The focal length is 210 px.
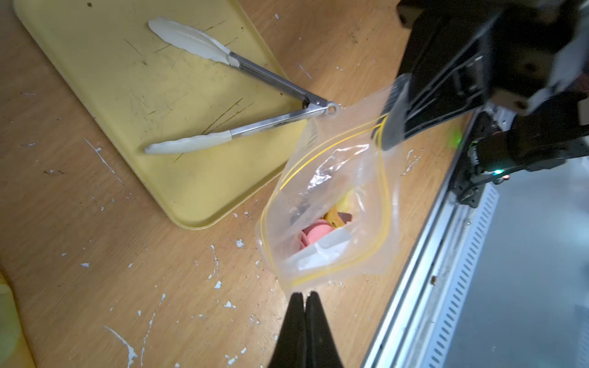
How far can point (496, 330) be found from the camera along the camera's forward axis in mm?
371

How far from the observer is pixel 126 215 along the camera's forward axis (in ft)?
0.744

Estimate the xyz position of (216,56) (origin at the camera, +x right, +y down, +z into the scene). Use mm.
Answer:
(-111, -160, 272)

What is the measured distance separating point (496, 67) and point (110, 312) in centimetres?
38.4

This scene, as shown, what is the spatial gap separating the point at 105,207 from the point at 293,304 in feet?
0.821

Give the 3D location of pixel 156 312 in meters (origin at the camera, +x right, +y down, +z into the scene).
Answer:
(-0.157, 0.129, 0.224)

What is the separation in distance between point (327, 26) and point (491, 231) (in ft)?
1.564

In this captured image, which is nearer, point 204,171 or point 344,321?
point 204,171

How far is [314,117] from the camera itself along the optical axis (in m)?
0.304

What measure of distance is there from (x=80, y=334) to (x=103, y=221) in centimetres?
10.3

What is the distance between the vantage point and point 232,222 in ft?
0.855

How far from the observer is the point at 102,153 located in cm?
22.7

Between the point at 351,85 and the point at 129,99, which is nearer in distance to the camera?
the point at 129,99

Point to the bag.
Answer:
(328, 207)

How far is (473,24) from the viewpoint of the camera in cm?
12.3

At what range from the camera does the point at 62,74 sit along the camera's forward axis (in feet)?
0.730

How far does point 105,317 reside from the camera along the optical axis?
0.210 metres

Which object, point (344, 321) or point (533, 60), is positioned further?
point (344, 321)
